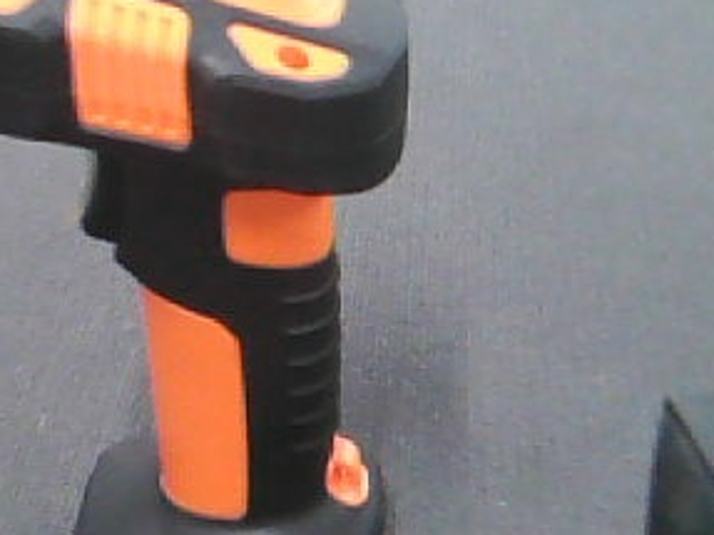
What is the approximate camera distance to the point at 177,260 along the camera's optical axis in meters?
0.259

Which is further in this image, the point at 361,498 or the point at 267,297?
the point at 361,498

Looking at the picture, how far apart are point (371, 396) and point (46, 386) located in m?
0.101

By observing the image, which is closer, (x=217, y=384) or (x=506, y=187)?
(x=217, y=384)

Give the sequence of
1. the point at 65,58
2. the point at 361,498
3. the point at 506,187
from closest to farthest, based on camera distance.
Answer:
the point at 65,58 → the point at 361,498 → the point at 506,187

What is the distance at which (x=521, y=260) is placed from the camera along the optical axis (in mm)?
438

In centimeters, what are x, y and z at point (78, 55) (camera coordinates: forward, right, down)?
(21.5, -4.9, -3.8)

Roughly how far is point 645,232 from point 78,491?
22.0 centimetres

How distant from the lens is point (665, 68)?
54.8 cm

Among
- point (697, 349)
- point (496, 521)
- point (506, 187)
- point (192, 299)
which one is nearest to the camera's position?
point (192, 299)

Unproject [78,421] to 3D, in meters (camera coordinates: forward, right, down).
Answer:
(0.371, -0.083, 0.046)

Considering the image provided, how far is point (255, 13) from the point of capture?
0.744 ft

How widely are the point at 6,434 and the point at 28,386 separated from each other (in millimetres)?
21

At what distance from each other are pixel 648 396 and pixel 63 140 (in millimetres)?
219

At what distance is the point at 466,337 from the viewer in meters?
0.405

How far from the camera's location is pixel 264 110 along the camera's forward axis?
221mm

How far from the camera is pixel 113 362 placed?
15.44 inches

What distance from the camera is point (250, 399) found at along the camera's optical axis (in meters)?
0.284

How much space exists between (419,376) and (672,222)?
0.124m

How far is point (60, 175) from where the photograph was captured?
0.480 meters

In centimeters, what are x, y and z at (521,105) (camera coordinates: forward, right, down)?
(52.3, 6.9, -6.8)

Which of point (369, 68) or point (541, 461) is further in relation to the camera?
point (541, 461)

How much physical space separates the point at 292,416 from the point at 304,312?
0.098 ft
